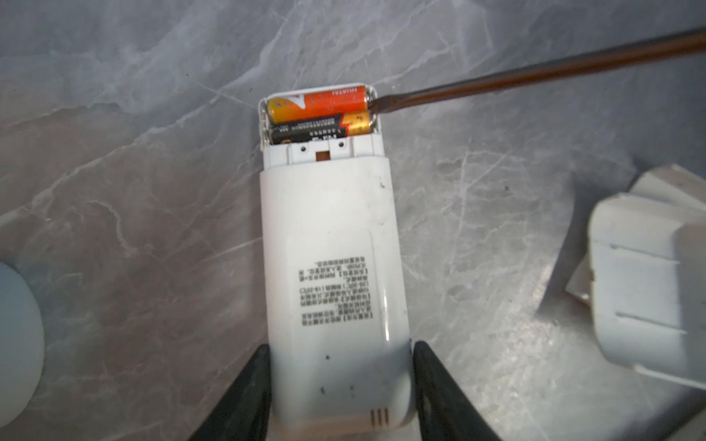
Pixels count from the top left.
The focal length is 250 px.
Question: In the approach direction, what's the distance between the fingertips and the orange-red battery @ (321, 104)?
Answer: The axial distance from the jaws to the orange-red battery @ (321, 104) is 0.051 m.

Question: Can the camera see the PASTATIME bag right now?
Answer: No

